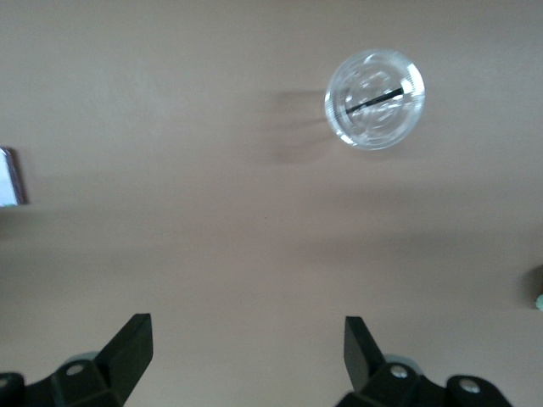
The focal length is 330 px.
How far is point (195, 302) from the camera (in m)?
0.53
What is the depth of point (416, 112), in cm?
34.4
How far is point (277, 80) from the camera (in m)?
0.46
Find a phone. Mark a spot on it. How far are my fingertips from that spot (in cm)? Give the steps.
Where the fingertips would meet: pixel (252, 324), depth ≈ 16.4 cm
Phone: pixel (12, 195), depth ≈ 48.0 cm
Ahead = object depth - fingertip depth = 48.0 - 16.4 = 31.6 cm
Right of the fingertips ≈ -37.5 cm
Down from the fingertips ≈ -7.4 cm
Distance = sqrt(ahead^2 + right^2 + down^2) = sqrt(31.6^2 + (-37.5)^2 + (-7.4)^2) = 49.6 cm
